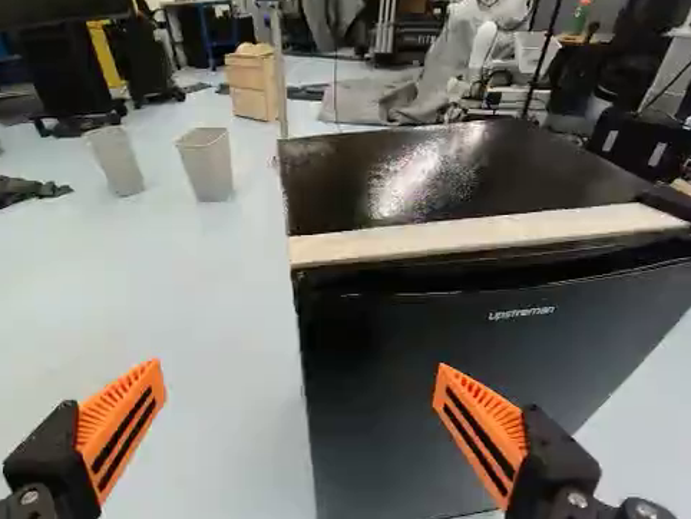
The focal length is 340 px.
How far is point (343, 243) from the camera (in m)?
0.36
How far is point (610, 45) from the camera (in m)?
1.92
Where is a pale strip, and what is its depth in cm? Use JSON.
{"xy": [483, 237], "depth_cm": 35.2}
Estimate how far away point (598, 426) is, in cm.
97.8
